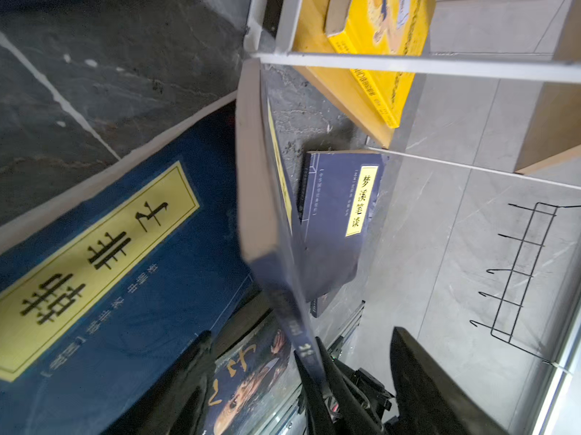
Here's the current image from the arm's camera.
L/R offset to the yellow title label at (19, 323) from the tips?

97 mm left

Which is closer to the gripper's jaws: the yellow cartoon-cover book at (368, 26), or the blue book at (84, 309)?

the blue book

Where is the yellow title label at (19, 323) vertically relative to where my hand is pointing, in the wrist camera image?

16 mm up

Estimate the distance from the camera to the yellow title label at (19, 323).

approx. 84 mm

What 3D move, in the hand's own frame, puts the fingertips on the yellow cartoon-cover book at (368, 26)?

50 mm right; 118 mm up; 153 mm forward

